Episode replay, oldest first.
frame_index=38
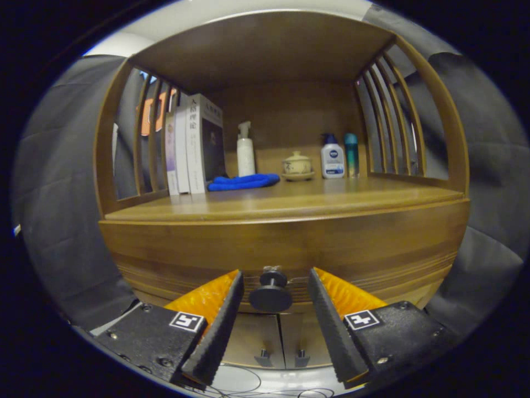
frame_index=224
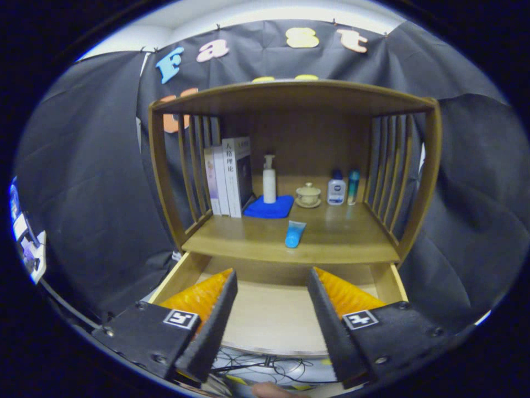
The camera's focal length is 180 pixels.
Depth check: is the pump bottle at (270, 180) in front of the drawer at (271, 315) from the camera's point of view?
no
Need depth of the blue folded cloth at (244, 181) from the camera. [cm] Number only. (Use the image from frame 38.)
37
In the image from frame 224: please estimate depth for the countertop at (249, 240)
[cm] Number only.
43
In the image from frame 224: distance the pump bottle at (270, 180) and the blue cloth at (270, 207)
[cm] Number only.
11
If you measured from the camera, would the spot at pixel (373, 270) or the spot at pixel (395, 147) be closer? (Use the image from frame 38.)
spot at pixel (373, 270)
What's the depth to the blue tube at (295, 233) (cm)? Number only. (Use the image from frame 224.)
41
